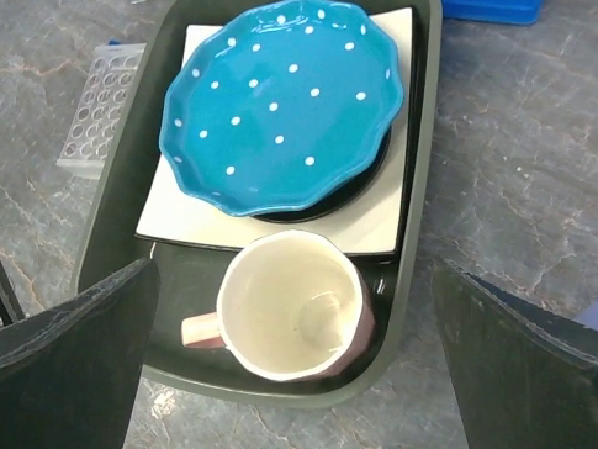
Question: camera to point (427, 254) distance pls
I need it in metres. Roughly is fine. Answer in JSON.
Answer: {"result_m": 0.37}

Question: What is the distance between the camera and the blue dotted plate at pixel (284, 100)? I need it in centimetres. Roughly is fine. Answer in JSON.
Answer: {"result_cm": 38}

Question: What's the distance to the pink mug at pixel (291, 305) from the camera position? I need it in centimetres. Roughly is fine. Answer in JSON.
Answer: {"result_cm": 35}

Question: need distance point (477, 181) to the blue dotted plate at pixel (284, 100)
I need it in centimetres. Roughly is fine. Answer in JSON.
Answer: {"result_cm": 16}

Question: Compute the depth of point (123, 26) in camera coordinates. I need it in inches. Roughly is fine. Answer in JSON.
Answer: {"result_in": 21}

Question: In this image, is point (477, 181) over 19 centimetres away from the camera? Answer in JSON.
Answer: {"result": true}

